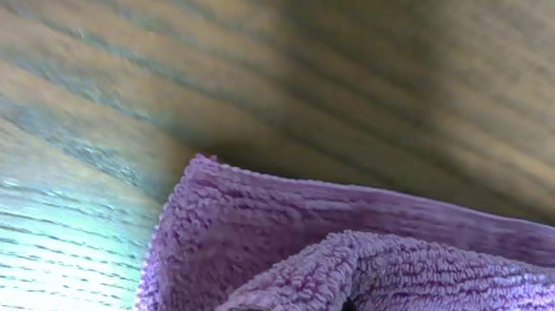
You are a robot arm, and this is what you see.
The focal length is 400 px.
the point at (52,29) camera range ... 11.4 centimeters
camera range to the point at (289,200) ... 12.5 centimeters
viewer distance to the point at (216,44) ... 12.3 centimeters
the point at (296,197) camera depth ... 12.5 centimeters
